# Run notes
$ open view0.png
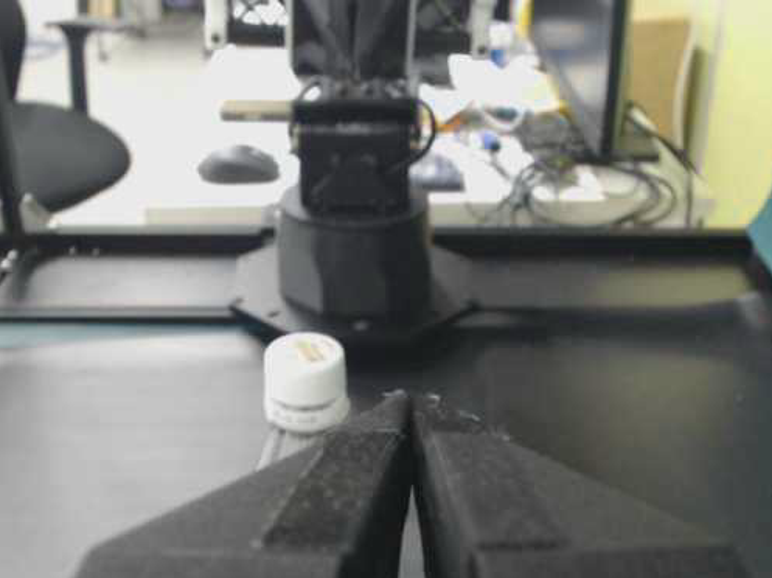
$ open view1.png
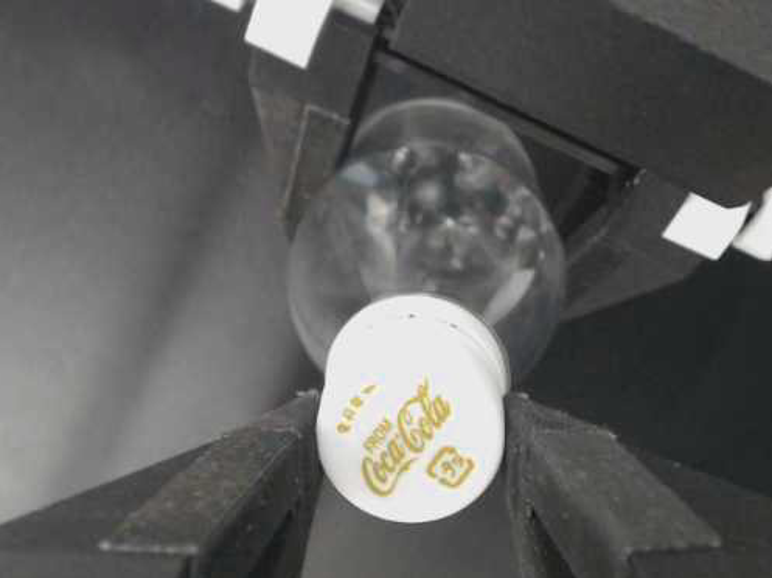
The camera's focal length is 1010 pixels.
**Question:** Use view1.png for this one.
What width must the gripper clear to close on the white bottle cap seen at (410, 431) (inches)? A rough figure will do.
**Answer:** About 1 in

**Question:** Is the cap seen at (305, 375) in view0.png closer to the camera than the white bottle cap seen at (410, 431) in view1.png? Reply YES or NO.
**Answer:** NO

